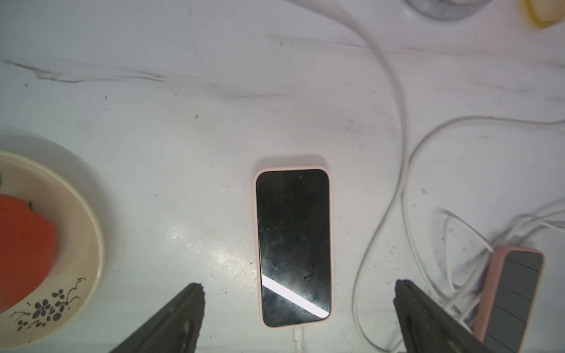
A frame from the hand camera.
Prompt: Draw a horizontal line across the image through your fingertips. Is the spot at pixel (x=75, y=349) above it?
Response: no

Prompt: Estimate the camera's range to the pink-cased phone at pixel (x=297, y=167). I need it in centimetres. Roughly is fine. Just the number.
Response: 19

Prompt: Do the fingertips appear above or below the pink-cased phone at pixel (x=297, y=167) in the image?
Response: below

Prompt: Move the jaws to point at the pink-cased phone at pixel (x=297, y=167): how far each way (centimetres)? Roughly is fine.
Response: right: 1 and up: 1

